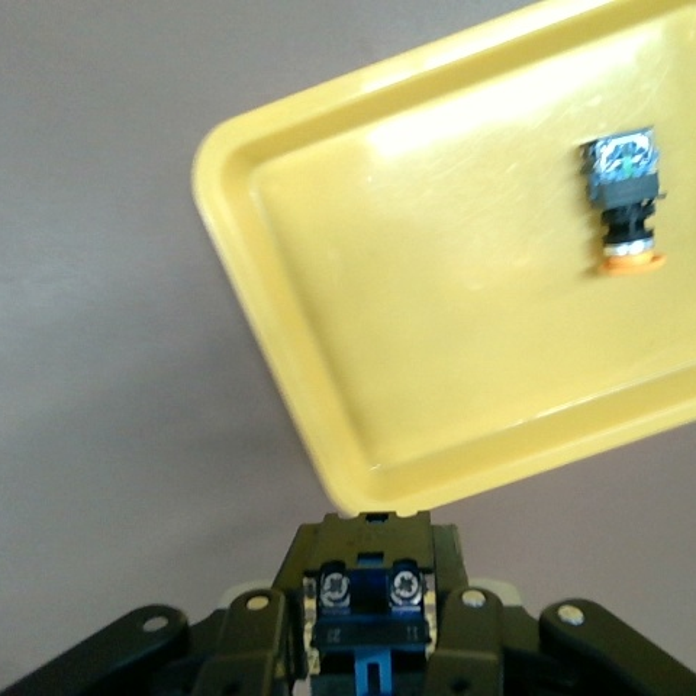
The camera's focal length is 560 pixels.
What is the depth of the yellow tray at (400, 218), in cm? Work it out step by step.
True span ≈ 26.4 cm
Edges: (467, 30), (610, 447)
Span in the image = √((610 - 467)² + (447 - 30)²) = 441 px
Distance = focal length × true span / span in the image = 560 × 26.4 / 441 = 33.5 cm
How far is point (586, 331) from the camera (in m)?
0.370
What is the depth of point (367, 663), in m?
0.114
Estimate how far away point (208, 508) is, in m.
0.394
